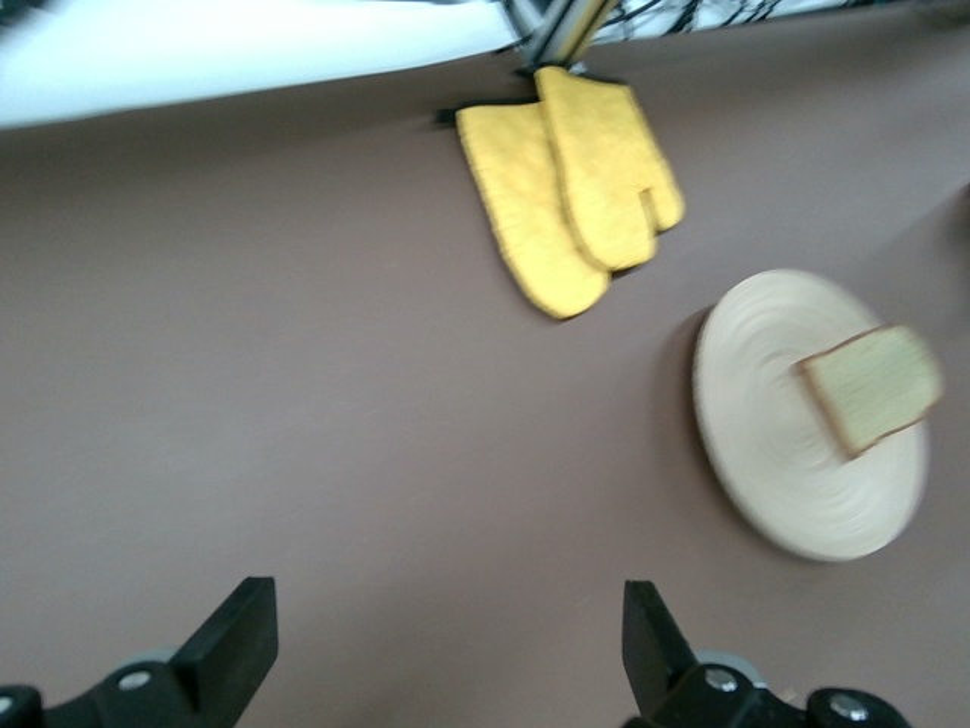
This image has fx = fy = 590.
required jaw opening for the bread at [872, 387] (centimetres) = 10.6
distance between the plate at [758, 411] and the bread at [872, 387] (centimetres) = 13.3
